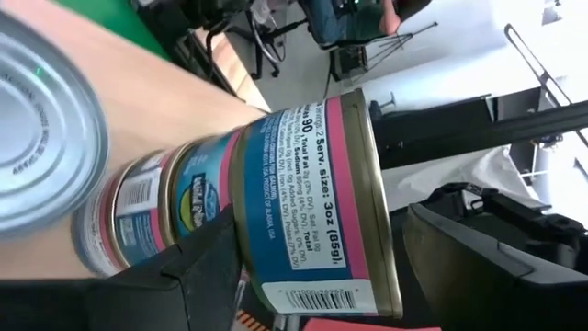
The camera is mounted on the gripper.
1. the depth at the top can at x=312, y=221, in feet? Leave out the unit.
0.3
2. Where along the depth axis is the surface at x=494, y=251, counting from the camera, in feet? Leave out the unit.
0.2
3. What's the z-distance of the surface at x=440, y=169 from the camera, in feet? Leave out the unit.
8.5
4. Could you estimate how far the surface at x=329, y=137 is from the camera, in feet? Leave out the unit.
0.3
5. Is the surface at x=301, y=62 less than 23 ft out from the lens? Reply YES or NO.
YES
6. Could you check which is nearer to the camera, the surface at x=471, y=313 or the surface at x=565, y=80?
surface at x=471, y=313
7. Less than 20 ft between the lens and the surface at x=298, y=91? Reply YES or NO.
YES
